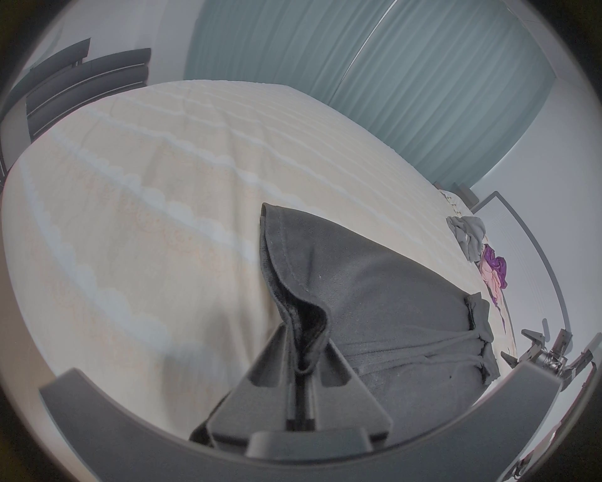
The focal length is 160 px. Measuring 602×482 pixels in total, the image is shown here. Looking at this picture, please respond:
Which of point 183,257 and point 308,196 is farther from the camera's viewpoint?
point 308,196

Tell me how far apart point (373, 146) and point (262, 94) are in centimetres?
48.9

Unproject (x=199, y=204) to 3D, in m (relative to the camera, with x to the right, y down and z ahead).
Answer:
(-0.079, -0.029, 0.114)

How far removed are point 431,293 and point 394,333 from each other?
0.369ft

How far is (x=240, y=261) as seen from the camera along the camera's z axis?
0.105 meters

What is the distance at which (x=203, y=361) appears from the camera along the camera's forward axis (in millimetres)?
65

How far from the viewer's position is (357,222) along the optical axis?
0.644 feet

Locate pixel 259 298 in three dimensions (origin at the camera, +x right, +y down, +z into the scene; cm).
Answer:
(-2.6, 3.6, 9.7)

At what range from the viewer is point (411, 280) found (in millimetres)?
175

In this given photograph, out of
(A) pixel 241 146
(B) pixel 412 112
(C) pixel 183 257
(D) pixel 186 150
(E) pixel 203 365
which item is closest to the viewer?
(E) pixel 203 365

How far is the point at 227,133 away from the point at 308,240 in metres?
0.184

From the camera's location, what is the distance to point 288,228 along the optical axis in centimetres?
13.4

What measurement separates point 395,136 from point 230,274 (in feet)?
5.551

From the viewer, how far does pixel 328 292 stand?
0.120 metres

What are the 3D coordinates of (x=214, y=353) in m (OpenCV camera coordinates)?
(-0.045, 0.060, 0.069)

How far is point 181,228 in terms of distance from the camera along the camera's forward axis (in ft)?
0.320

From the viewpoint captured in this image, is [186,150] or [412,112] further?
[412,112]

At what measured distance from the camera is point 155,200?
0.317 feet

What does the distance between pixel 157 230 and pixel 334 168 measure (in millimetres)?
257

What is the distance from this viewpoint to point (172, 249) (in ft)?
0.289

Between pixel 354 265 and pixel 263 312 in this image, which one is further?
pixel 354 265

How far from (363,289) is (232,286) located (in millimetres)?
108

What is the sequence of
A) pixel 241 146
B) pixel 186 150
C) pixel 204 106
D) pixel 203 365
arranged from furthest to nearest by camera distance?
pixel 204 106
pixel 241 146
pixel 186 150
pixel 203 365
